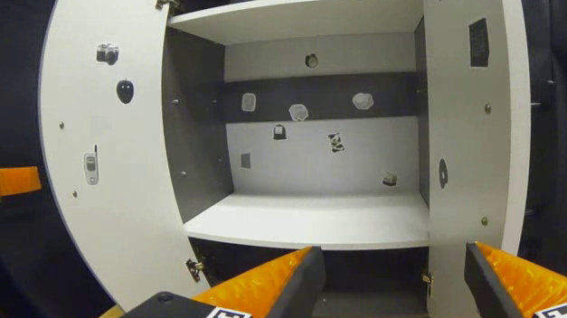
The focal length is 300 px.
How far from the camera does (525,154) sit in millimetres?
116

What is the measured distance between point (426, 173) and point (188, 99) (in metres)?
0.493

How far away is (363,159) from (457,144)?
1.310 feet

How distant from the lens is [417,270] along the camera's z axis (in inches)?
21.67

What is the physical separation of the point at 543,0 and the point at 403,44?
1.944 feet

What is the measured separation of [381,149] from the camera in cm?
60.4

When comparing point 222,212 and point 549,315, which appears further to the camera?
point 222,212

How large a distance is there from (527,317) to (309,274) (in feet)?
0.335

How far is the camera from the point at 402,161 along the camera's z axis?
0.595 meters

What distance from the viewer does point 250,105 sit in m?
0.674

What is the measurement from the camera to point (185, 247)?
526mm

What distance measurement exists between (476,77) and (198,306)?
8.70 inches

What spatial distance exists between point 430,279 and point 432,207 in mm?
147

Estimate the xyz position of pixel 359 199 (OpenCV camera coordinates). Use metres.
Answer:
(0.161, 0.101, 0.612)

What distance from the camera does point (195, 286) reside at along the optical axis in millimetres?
526

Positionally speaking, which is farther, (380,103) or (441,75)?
(380,103)

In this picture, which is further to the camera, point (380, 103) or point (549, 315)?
point (380, 103)

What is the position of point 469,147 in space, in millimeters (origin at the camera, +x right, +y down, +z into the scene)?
(142, -7, 189)

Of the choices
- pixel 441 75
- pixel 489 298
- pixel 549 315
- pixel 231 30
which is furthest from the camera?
pixel 231 30

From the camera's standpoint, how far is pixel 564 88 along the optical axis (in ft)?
1.765

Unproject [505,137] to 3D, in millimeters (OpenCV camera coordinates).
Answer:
(121, -10, 125)

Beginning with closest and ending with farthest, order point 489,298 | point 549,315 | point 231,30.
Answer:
point 549,315, point 489,298, point 231,30

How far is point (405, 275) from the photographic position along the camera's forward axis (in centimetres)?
55.0
